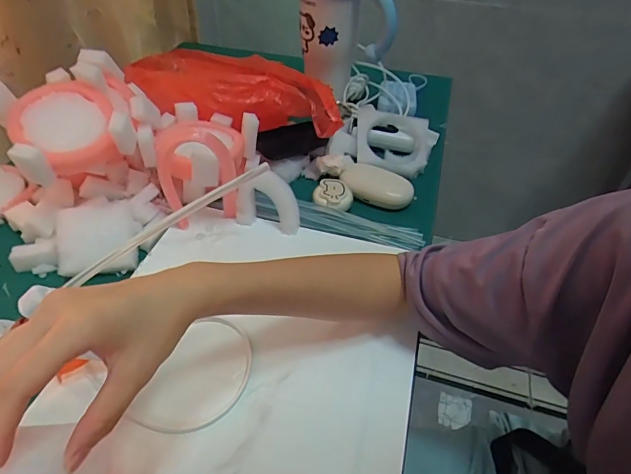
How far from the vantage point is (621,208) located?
245mm

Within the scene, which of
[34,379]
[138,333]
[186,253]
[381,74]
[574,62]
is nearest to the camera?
[34,379]

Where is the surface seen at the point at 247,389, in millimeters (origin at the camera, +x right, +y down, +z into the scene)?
(-58, 130, 357)

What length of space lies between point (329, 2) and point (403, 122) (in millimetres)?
200

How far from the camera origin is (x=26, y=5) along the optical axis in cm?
67.7

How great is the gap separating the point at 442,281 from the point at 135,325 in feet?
0.73

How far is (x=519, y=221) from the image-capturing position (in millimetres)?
1336

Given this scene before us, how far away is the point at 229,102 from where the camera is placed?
0.56 m

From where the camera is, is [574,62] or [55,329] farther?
[574,62]

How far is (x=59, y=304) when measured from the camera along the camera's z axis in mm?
208

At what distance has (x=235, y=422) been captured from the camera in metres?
0.34

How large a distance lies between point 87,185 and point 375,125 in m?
0.39

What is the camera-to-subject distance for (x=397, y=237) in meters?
0.50

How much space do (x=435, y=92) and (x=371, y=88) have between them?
0.499 ft

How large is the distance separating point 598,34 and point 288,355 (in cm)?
110.6

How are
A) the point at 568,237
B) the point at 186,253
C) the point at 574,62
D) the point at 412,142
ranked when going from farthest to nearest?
the point at 574,62
the point at 412,142
the point at 186,253
the point at 568,237

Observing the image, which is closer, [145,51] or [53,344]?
[53,344]

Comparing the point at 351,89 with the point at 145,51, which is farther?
the point at 145,51

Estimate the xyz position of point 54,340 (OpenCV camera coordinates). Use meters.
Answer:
(-0.124, 0.049, 0.199)

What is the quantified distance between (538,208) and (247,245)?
3.746 ft

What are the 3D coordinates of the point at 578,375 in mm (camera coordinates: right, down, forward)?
(180, 94, 290)

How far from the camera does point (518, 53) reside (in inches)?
42.53

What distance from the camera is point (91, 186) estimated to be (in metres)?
0.51
